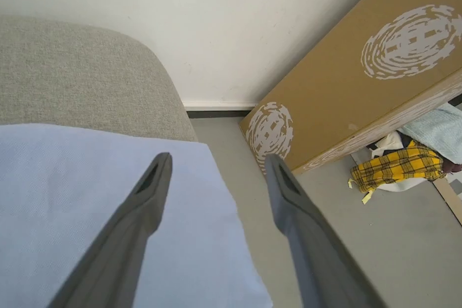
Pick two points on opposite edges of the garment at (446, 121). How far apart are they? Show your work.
Actual span ≈ 15.5 cm
Edge pixels: (431, 148), (455, 107)
Apparent span = √((455 - 431)² + (148 - 107)²) = 48 px
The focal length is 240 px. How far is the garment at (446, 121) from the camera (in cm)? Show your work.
Distance = focal length × actual span / apparent span = 240 × 15.5 / 48 = 77.5 cm
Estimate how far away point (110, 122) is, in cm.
24.6
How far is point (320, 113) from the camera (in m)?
0.64
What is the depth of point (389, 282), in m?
0.84
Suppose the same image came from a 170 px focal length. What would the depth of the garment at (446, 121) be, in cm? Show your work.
Distance = focal length × actual span / apparent span = 170 × 15.5 / 48 = 54.9 cm
